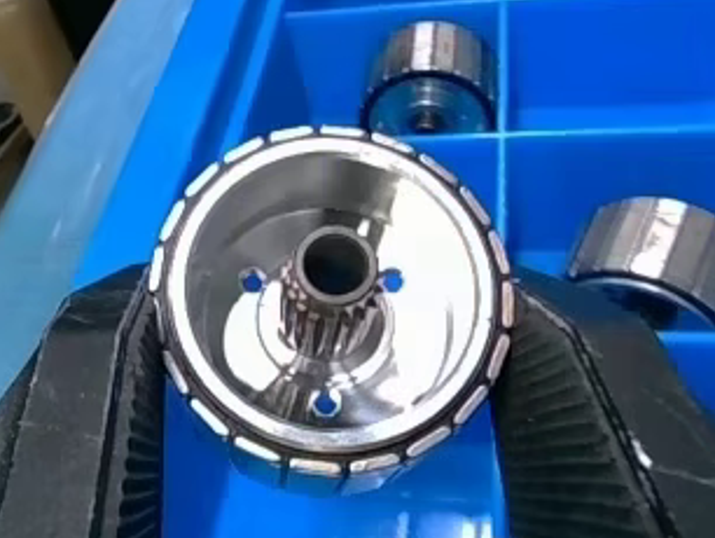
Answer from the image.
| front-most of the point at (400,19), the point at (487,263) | The point at (487,263) |
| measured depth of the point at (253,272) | 3.7 in |
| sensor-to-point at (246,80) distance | 8.1 in |
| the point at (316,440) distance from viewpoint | 3.3 in |
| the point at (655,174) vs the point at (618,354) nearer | The point at (618,354) |
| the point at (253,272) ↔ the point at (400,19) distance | 5.7 in |
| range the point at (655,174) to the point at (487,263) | 4.5 in |
